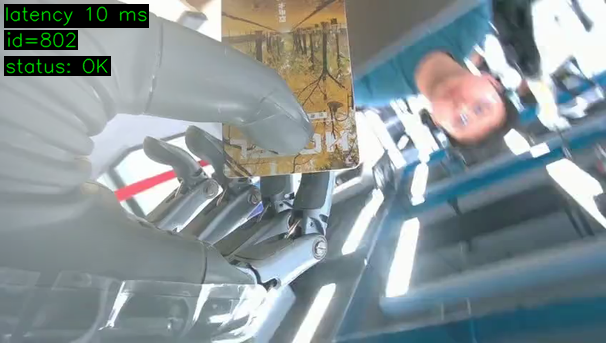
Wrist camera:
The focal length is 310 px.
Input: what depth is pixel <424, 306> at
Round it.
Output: Roughly 8 ft.
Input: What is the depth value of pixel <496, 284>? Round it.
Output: Its depth is about 8 ft.
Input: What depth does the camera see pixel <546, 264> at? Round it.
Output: 7 ft or so.
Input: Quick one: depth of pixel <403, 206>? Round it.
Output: I'd estimate 14 ft.
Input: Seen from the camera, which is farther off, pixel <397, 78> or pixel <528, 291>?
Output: The farther one is pixel <528, 291>.
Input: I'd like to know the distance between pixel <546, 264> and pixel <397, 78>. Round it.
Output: roughly 7 ft
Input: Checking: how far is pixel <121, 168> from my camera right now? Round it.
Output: Pixel <121, 168> sits about 11 ft away.
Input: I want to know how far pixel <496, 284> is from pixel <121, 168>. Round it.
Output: I get 12 ft.
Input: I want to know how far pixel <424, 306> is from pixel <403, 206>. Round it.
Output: The distance is about 6 ft.
